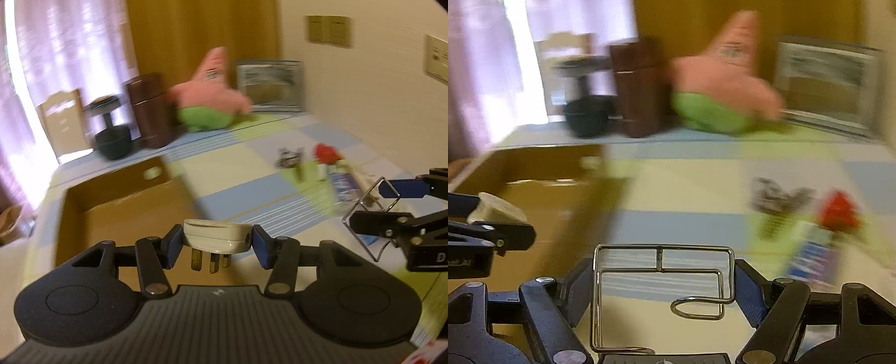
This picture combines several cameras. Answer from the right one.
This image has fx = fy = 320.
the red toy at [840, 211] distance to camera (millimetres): 328
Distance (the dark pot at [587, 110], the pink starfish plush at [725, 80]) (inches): 11
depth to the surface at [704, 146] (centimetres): 58
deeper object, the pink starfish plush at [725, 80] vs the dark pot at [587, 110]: dark pot
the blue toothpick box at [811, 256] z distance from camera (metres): 0.29
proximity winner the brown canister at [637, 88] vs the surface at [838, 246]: surface at [838, 246]
